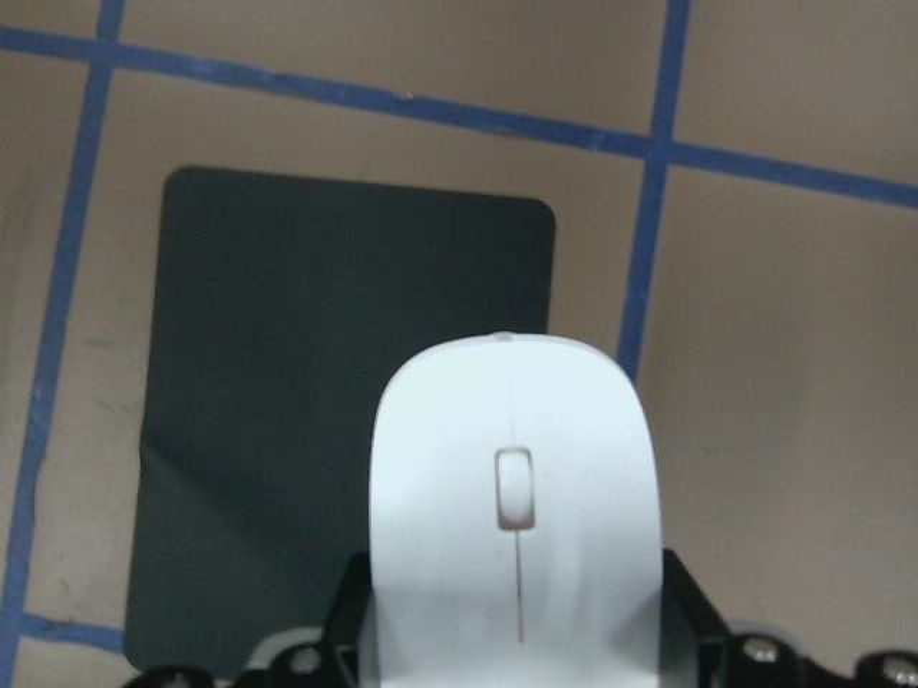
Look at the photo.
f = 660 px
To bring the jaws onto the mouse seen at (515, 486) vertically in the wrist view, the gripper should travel 3.2 centimeters up.
